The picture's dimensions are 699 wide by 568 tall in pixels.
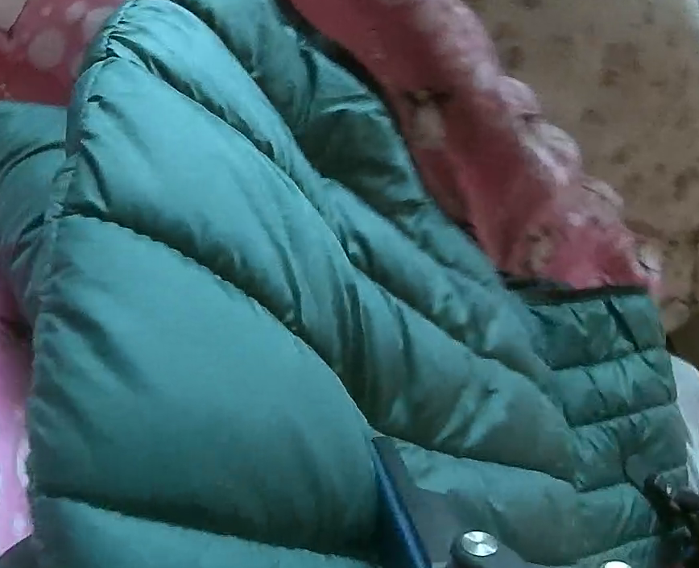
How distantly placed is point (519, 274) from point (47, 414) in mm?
456

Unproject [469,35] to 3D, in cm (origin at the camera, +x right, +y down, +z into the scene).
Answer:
(8.8, -17.0, 30.7)

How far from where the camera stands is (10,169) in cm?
15.4

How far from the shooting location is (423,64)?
31.4 centimetres

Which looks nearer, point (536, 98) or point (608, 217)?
point (536, 98)

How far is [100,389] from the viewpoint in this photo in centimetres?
6.6

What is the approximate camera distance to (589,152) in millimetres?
493

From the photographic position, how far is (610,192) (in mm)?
504

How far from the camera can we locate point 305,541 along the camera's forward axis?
8.5 cm

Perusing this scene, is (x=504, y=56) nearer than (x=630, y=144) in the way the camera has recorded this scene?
Yes

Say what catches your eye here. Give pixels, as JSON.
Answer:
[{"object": "dark green quilted puffer jacket", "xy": [226, 328]}]

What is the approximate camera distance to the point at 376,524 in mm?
98

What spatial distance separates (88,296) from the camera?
0.073m

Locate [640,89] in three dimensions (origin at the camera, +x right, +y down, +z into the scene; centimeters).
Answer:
(33.6, -22.1, 46.2)

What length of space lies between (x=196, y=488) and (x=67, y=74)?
0.247m

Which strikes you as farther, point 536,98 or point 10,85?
point 536,98

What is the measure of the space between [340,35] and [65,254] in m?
0.268
